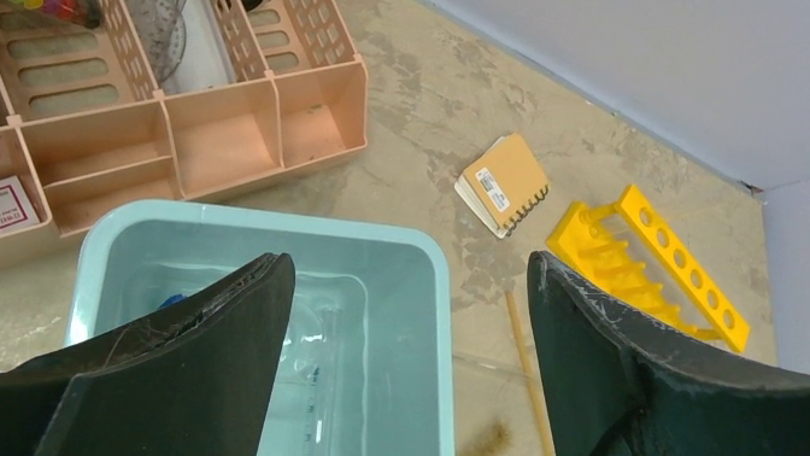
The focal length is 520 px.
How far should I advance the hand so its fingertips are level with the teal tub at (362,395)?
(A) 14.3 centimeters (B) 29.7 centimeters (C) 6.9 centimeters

C

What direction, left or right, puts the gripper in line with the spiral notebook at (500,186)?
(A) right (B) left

A

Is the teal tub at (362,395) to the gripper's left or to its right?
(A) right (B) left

B

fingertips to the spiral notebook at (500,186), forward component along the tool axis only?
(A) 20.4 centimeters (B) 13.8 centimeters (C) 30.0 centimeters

C

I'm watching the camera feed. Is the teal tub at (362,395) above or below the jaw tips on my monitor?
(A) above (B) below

B

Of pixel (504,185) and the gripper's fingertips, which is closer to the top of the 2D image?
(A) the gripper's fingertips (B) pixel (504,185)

B

